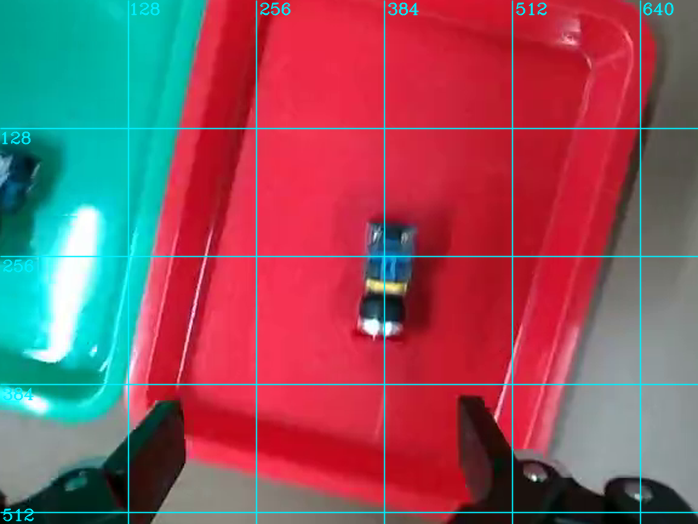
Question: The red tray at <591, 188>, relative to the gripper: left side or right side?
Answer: right

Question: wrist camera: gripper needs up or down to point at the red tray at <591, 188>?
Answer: up

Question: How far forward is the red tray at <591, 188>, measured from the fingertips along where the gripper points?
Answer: 13.2 cm

